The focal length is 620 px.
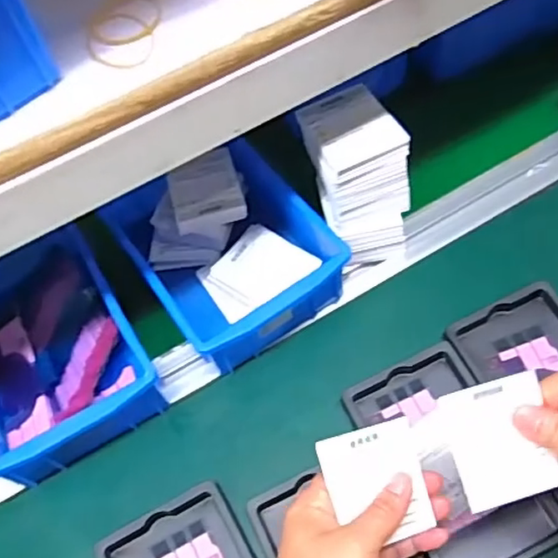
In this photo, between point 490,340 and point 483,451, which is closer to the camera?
point 483,451

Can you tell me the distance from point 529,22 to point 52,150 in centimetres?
50.5

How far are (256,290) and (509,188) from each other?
0.795 feet

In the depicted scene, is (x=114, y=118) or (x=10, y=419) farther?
(x=10, y=419)

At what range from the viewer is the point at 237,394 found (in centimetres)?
47.6

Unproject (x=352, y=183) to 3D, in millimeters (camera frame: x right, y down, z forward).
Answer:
(54, -65, 450)

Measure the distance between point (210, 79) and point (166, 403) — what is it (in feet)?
0.797

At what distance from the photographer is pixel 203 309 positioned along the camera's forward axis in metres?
0.518

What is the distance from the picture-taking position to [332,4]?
1.128ft

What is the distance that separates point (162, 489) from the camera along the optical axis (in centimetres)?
45.3

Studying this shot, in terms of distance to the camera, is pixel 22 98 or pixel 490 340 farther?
pixel 490 340

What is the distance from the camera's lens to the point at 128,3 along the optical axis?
1.167 ft

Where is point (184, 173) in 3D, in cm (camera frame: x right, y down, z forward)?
(-7.6, -8.2, 53.0)

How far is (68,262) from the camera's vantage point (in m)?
0.523

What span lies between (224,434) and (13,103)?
264mm

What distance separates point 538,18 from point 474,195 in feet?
0.717

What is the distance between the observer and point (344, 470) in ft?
1.123

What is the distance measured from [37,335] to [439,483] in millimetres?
318

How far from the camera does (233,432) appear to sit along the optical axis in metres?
0.465

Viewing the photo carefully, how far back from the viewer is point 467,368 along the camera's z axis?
447 mm

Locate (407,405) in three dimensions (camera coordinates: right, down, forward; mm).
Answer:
(96, 96, 446)
